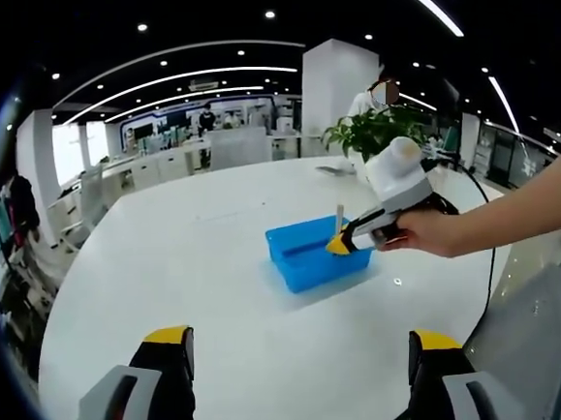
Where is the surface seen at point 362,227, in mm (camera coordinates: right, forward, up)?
(108, 253, -22)

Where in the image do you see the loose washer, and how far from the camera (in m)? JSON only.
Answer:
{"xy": [398, 282], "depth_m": 0.296}

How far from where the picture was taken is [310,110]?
3.135 m

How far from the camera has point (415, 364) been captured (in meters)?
0.058

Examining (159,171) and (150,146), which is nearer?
(159,171)

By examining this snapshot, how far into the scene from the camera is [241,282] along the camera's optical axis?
33.0 centimetres

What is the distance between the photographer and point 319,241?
1.343ft

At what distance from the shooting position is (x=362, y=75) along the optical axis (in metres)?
2.511

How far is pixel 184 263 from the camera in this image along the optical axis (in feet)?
1.241

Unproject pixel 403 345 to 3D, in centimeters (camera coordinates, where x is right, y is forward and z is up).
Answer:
(15.9, 18.9, -17.7)

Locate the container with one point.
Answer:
(311, 261)

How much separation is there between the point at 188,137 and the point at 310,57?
3226 mm

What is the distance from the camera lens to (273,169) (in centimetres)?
98.4

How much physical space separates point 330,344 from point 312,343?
0.95 inches

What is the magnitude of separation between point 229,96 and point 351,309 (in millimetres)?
5318

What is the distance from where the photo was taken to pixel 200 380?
16.9 cm

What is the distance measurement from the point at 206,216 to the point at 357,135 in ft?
1.897

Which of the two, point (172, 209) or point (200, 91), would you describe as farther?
point (200, 91)
